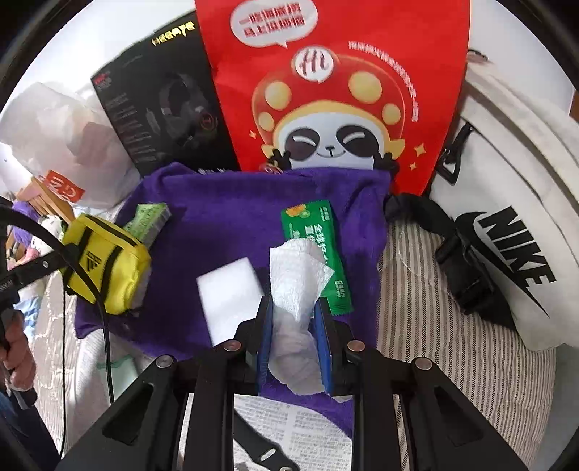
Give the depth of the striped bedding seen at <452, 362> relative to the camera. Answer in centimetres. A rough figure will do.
15 centimeters
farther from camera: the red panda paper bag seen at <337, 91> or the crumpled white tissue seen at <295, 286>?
the red panda paper bag
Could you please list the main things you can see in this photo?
I can see a purple fabric bin, a white block, a crumpled white piece, green packages, a yellow and black item, a red item with a cartoon face, a black box, a white bag with black straps, a clear plastic bag and part of a hand.
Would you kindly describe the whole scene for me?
An open purple fabric bin sits on patterned and striped fabric, holding a few small items, with a gripper reaching in over a crumpled white piece. Behind it are a bright red item with a cartoon face and a black box, while a white bag with black straps lies to the right. Part of a person's hand is visible at the left edge.
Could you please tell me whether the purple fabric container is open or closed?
It is open.
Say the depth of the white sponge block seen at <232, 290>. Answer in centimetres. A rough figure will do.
17 centimeters
